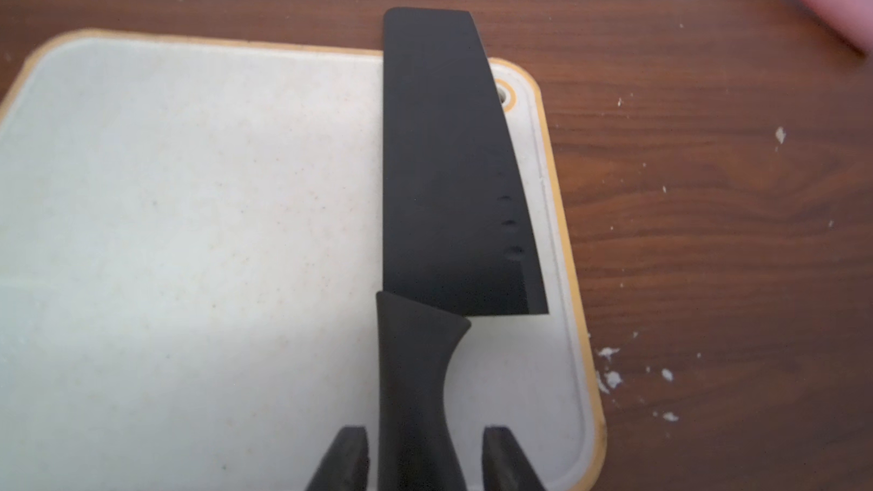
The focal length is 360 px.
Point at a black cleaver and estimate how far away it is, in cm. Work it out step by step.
Pixel: (460, 250)
Edge pixels: (383, 280), (542, 278)
Size in the image = √((542 − 383)² + (280 − 278)²) = 159 px
True size ≈ 6.9 cm
Distance = focal length × true size ÷ size in the image = 360 × 6.9 ÷ 159 = 15.6 cm
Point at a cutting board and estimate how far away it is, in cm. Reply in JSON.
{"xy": [128, 354], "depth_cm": 13.5}
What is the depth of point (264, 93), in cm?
19.4
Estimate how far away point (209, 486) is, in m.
0.121
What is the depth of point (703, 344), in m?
0.162
